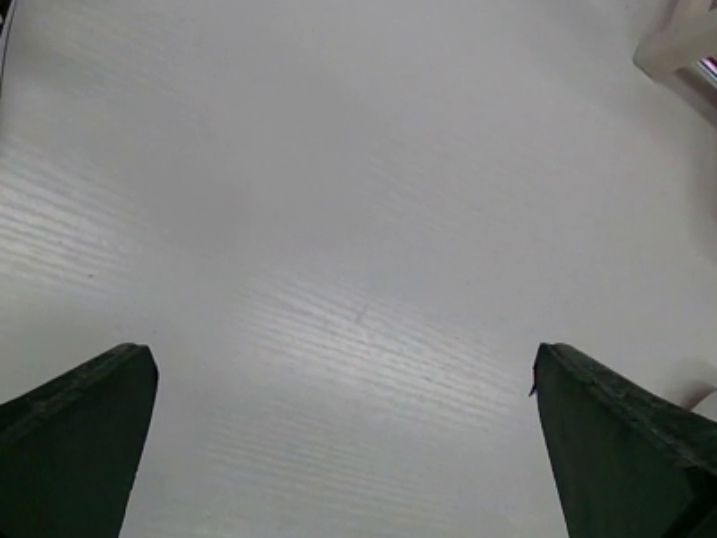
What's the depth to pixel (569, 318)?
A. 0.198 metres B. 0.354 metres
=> B
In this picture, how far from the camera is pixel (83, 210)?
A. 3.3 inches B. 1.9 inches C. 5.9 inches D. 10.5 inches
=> D
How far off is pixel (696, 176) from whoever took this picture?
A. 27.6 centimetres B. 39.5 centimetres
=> B
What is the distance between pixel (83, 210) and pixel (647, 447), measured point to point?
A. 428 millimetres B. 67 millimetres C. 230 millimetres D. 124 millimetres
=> C
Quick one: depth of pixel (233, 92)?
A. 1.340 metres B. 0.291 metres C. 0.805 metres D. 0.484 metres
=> B
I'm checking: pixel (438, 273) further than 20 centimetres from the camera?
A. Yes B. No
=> A
